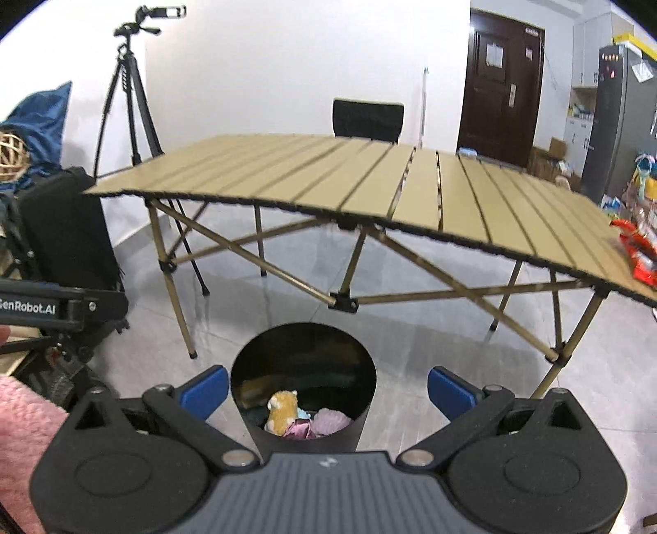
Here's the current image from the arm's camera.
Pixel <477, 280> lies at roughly 43.6 in from the camera.
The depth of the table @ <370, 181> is 17.3 in.
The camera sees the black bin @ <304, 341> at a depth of 20.9 in.
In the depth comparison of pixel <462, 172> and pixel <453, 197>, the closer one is pixel <453, 197>.
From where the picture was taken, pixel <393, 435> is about 24.5 in away.
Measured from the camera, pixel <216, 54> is 65.0 in away.
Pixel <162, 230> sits 53.5 in from the camera.
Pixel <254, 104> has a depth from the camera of 72.9 in.
